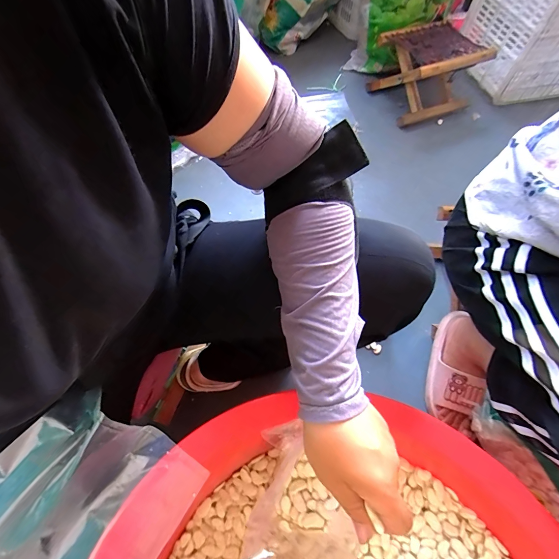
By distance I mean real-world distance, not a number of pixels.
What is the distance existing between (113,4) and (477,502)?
59.6cm

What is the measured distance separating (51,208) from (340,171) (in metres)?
0.234

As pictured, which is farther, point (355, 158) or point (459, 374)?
point (459, 374)

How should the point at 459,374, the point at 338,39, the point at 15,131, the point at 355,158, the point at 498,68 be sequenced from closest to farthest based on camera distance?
the point at 15,131
the point at 355,158
the point at 459,374
the point at 498,68
the point at 338,39

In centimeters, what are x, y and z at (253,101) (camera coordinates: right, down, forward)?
(-2.1, -14.0, 24.3)

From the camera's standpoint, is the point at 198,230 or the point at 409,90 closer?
the point at 198,230

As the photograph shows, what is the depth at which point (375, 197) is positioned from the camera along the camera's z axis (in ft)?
3.179

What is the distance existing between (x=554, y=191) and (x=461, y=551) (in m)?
0.468

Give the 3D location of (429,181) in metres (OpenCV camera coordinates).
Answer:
(0.438, -0.285, 0.902)

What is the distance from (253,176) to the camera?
0.305 m

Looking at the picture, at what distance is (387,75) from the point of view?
1.086 meters

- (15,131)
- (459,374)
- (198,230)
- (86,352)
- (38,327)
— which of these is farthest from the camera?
(459,374)

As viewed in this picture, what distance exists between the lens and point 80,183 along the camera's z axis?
0.171 meters

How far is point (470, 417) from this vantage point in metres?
0.576

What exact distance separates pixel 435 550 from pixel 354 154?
512 millimetres

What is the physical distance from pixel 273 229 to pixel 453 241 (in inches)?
13.81

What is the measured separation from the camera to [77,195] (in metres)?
0.173

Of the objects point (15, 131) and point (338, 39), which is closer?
point (15, 131)

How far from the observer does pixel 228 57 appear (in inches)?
7.93

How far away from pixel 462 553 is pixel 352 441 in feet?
1.056

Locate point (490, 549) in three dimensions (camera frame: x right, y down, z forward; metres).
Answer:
(0.268, 0.344, 0.394)

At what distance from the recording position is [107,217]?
190mm

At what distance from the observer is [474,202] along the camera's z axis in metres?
0.478
